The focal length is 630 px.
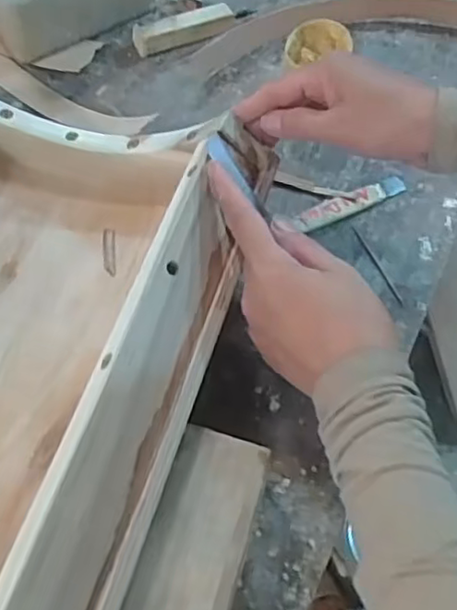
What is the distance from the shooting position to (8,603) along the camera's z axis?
0.270 meters

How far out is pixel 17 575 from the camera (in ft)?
0.906

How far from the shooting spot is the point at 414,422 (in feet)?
0.946

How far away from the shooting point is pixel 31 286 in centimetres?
44.2

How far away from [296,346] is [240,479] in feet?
0.247

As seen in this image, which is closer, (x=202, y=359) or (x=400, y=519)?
(x=400, y=519)

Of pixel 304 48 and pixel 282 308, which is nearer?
pixel 282 308

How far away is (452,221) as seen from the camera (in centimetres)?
49.8

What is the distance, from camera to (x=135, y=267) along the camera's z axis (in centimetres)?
42.8

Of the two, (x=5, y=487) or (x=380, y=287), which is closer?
(x=5, y=487)

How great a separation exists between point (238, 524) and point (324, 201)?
0.867ft

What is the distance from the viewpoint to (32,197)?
48.3 cm

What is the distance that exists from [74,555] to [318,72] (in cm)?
28.5

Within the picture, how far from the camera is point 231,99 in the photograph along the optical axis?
55.3 cm

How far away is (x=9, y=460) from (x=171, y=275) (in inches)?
5.71

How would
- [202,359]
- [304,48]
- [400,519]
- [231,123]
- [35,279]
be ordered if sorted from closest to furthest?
1. [400,519]
2. [202,359]
3. [231,123]
4. [35,279]
5. [304,48]

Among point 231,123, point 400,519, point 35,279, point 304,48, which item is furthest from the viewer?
point 304,48

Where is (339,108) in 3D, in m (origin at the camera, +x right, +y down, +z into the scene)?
(0.064, -0.114, 0.357)

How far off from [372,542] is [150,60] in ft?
1.510

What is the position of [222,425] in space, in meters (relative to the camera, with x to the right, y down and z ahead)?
(-0.004, 0.075, 0.412)

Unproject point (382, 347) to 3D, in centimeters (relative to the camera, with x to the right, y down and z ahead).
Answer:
(7.4, 2.0, 30.9)

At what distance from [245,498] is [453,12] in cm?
50.6

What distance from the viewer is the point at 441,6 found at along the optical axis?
0.588 metres
